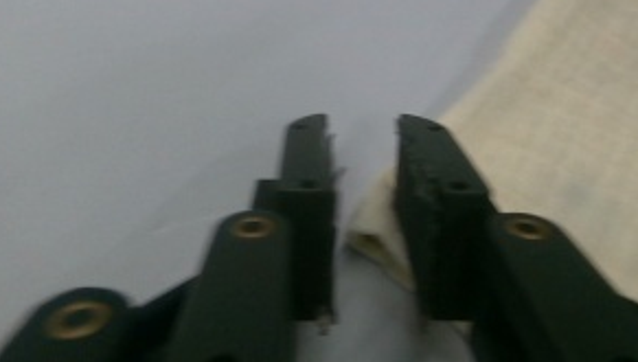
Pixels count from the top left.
<question>distance from camera to the point at [404, 73] in cm?</question>
<answer>around 13.2 centimeters</answer>
<question>distance from camera to the point at [608, 233] in cm?</question>
<answer>around 10.0 centimeters</answer>
<question>distance from camera to the point at [586, 18] in cm?</question>
<answer>around 14.9 centimeters</answer>
<question>distance from camera to the point at [237, 176] in cm?</question>
<answer>around 11.1 centimeters</answer>
<question>distance from camera to the point at [485, 207] in cm?</question>
<answer>around 7.6 centimeters</answer>
<question>distance from camera to the point at [123, 91] in cm?</question>
<answer>around 11.9 centimeters</answer>
<question>how far away is the point at [345, 106] from the camera in this shot
I need it in cm.</question>
<answer>around 12.4 centimeters</answer>
